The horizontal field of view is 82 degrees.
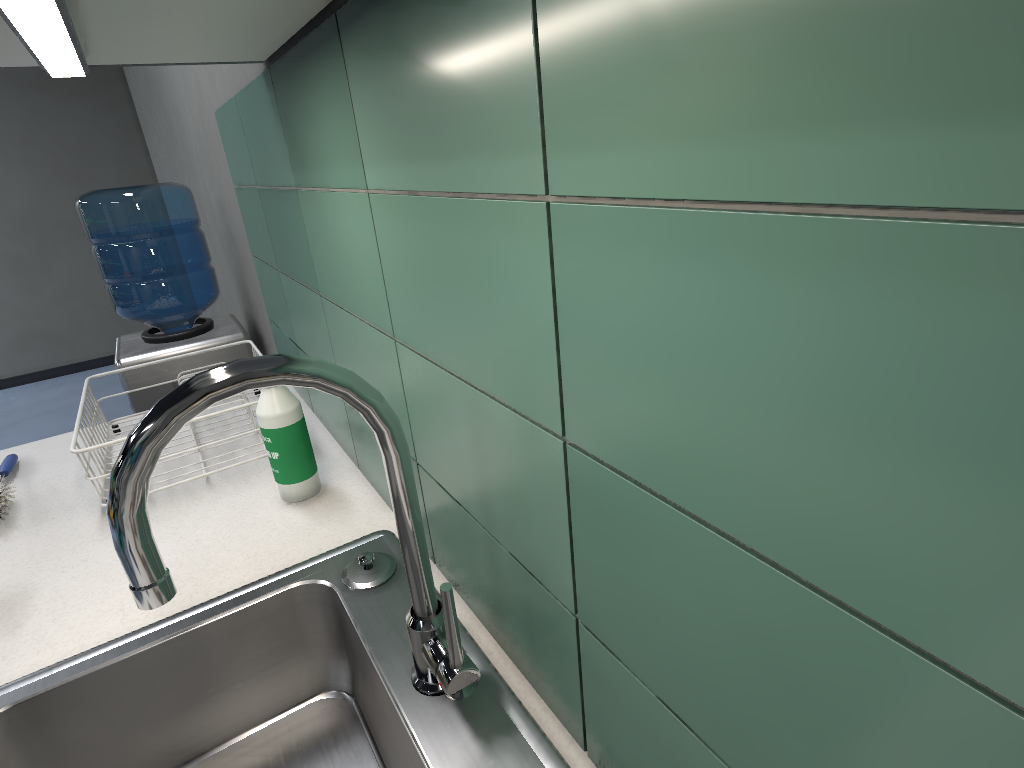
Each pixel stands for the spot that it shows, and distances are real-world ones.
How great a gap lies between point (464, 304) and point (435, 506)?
0.296m

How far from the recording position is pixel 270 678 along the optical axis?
736 mm

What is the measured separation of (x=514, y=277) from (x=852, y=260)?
0.215 meters

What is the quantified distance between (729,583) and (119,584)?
31.40 inches

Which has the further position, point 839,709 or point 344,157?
point 344,157

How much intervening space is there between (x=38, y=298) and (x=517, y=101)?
5581 mm

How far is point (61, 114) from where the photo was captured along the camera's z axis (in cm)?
428.3

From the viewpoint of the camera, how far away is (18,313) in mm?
4470

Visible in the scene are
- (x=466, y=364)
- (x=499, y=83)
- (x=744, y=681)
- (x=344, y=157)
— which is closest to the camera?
(x=744, y=681)

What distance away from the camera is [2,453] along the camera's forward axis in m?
1.183

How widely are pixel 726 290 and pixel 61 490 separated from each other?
1.186 m

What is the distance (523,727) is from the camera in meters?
0.518

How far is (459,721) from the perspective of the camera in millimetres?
530

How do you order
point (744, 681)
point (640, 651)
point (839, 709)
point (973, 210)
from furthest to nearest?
1. point (640, 651)
2. point (744, 681)
3. point (839, 709)
4. point (973, 210)

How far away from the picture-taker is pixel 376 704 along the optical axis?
2.094 feet

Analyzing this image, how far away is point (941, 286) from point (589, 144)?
16.5cm

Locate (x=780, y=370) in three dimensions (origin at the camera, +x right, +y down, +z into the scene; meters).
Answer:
(0.103, -0.005, 0.224)

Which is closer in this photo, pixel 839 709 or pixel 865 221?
pixel 865 221

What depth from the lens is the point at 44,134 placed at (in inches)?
167.90

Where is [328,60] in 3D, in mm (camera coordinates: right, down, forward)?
(-173, -306, 553)

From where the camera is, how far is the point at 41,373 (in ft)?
15.219

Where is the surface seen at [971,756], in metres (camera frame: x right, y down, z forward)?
(0.159, 0.129, 0.202)

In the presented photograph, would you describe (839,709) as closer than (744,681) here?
Yes
